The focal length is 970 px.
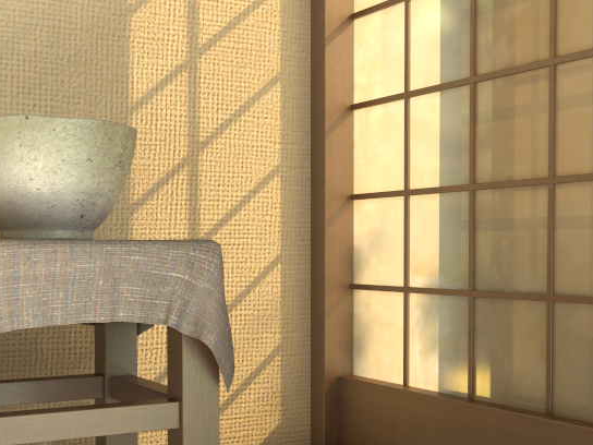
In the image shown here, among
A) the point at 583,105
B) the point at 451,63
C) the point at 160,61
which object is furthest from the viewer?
the point at 160,61

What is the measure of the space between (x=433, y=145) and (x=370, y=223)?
330mm

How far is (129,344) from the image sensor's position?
223 centimetres

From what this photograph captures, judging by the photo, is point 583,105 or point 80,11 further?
point 80,11

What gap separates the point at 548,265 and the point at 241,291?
896 mm

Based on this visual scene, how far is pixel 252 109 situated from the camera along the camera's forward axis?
2.65 meters

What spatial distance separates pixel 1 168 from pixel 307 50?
1.17 meters

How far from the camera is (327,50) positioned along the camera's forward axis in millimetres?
2688

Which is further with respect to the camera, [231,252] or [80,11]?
[231,252]

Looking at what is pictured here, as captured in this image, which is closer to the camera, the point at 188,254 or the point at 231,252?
the point at 188,254

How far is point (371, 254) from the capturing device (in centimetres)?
264

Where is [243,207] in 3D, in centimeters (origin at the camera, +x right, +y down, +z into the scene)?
(-14, -4, 263)

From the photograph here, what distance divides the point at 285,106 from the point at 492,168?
705 mm

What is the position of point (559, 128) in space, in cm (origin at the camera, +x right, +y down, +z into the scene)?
(55, -20, 205)

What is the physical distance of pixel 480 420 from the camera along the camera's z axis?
2.17 meters

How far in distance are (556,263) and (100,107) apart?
1.17 metres

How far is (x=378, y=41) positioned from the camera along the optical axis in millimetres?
2625

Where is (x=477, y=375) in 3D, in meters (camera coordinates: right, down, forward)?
(0.43, 0.36, 2.25)

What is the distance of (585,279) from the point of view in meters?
1.97

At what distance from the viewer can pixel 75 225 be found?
1.88 m

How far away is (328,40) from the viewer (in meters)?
2.69

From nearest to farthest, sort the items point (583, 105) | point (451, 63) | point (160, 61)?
point (583, 105), point (451, 63), point (160, 61)

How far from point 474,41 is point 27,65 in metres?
1.06
